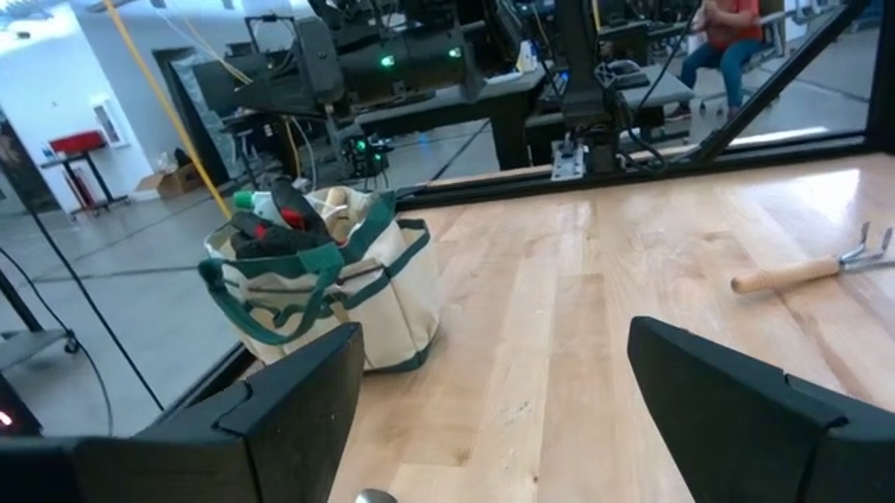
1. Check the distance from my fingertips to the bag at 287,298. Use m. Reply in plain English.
My estimate: 0.249 metres.
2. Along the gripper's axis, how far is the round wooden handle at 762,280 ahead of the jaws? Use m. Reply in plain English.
The round wooden handle at 762,280 is 0.255 metres ahead.
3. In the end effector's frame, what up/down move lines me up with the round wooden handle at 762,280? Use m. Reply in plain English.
Move 0.094 metres down.
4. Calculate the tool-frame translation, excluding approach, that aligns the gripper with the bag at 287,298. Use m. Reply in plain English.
The gripper should go 0.128 metres left and 0.083 metres down.
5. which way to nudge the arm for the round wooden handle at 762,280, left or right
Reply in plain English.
right
